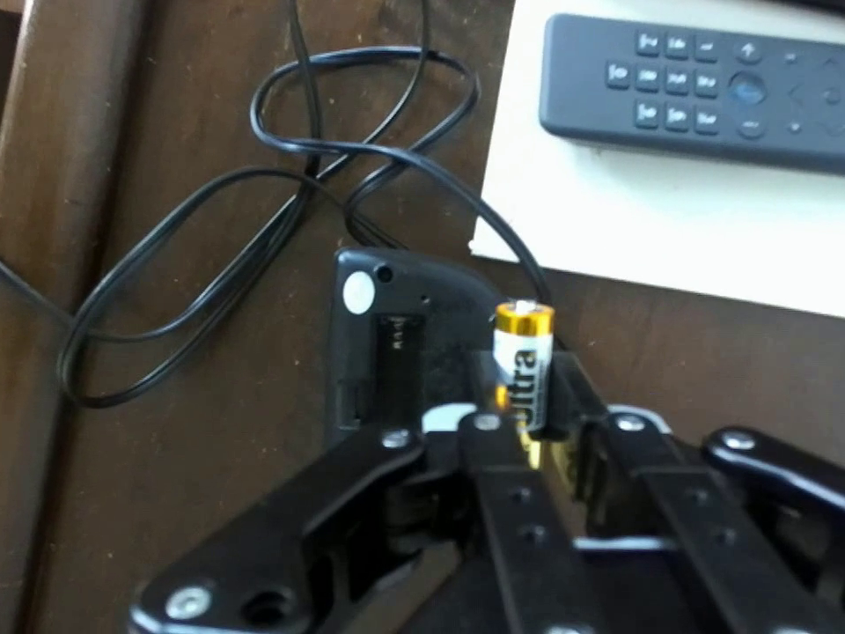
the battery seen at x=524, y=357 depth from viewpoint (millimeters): 155
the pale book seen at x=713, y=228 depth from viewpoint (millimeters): 236
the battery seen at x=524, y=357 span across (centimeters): 1.2
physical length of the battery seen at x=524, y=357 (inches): 1.1
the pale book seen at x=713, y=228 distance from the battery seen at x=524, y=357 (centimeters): 12.5
